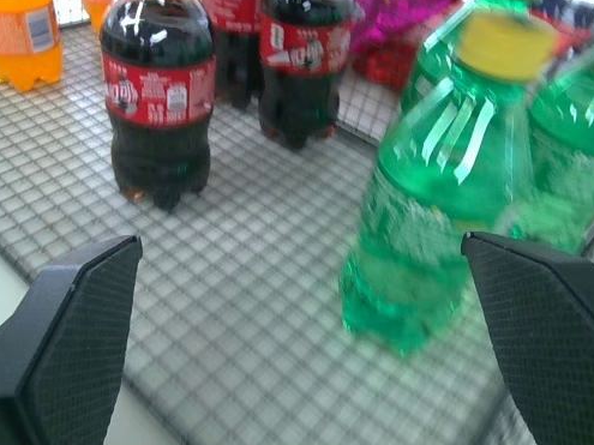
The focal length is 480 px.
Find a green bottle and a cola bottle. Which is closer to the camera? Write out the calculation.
Green bottle: at (451, 170), depth ≈ 17.5 cm
Cola bottle: at (307, 14), depth ≈ 29.7 cm
Compare the depths: 17.5 < 29.7
Closer: green bottle
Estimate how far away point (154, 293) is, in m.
0.262
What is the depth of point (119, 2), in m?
0.246
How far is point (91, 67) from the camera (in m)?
0.430
